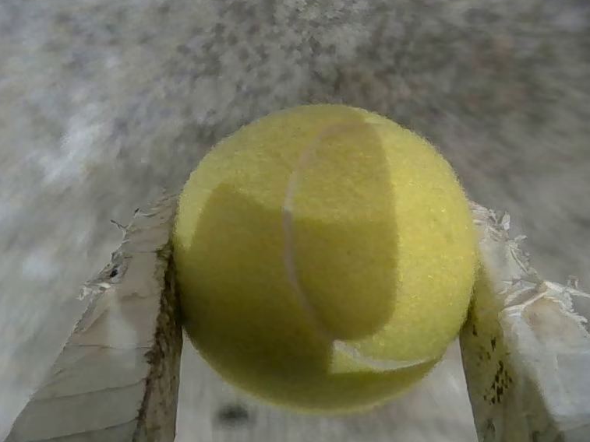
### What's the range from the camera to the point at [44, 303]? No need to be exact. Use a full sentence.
The distance between the lens and the point at [44, 303] is 18 cm.

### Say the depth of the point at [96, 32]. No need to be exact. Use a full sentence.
The camera depth at the point at [96, 32] is 14 cm.

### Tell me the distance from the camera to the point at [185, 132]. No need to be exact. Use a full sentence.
From where the picture was taken, the point at [185, 132] is about 15 cm away.

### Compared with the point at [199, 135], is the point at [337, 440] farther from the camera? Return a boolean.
True

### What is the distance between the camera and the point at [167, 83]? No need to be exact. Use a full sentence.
The camera depth at the point at [167, 83] is 14 cm.

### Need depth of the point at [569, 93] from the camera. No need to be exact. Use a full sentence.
As far as I can tell, the point at [569, 93] is 14 cm from the camera.

